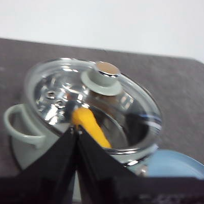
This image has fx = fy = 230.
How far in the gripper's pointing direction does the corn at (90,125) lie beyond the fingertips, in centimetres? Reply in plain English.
Looking down the gripper's axis, the fingertips are behind the corn at (90,125) by 23.8cm.

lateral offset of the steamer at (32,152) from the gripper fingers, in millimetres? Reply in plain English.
The side offset from the fingertips to the steamer at (32,152) works out to 62mm to the left.

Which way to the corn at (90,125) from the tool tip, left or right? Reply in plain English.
With the gripper as reference, the corn at (90,125) sits to the right.

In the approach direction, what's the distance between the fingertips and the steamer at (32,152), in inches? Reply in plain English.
In the pointing direction, the distance still to close between the jaws and the steamer at (32,152) is 6.5in.

